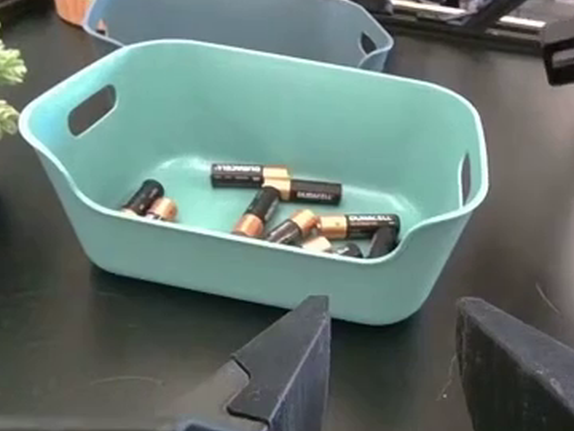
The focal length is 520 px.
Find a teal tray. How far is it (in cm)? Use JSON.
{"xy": [364, 130], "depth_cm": 33.0}
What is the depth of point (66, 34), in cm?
60.6
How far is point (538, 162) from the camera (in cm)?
42.5
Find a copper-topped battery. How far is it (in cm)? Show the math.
Position in the image: (342, 227)
Edge pixels: (319, 226), (399, 226)
Size in the image = 399 - 319 = 80 px
Physical size: about 5.0 cm
Distance from the camera = focal length * physical size / size in the image = 520 * 5.0 / 80 = 32.5 cm
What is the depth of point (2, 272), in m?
0.294
